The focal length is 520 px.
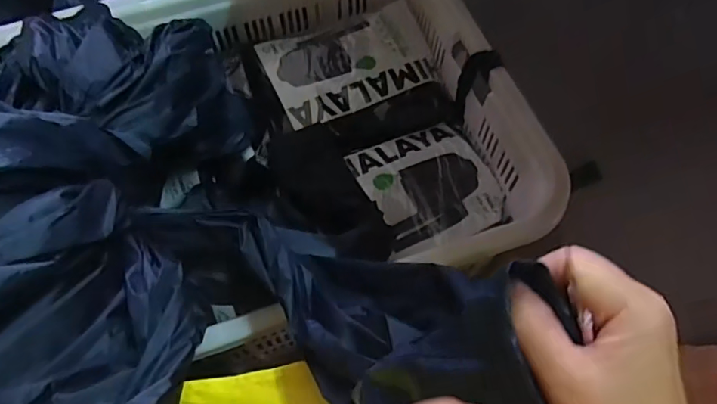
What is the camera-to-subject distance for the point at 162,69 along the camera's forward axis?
0.656 m

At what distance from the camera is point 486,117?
0.788 metres

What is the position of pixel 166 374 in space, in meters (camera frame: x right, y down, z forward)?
(-0.155, 0.139, 0.425)

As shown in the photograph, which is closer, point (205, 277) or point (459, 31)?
point (205, 277)

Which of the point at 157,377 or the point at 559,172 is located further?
the point at 559,172

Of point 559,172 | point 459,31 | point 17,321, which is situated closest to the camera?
point 17,321

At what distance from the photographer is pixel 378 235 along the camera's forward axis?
702 mm

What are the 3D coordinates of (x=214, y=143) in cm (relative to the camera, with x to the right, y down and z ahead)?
(-22.2, -9.0, 80.1)

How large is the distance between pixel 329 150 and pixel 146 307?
0.439 metres

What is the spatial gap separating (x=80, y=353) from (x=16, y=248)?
0.097m

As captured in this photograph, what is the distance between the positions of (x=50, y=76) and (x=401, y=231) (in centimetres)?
50.1

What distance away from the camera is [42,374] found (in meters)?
0.389

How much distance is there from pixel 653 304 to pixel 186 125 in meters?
0.568

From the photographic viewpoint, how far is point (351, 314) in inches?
18.38

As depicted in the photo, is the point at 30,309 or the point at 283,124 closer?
the point at 30,309

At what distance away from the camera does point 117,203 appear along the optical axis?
1.610 ft

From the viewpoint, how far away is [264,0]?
901 millimetres

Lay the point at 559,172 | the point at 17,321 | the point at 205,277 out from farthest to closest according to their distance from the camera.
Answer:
the point at 559,172 → the point at 205,277 → the point at 17,321

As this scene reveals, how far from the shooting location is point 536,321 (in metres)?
0.230

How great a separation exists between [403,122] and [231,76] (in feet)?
0.995

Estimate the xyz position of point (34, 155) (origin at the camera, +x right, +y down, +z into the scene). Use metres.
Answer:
(-0.288, -0.041, 0.461)

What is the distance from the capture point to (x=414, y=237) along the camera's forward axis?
0.789 m

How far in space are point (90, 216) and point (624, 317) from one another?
16.21 inches
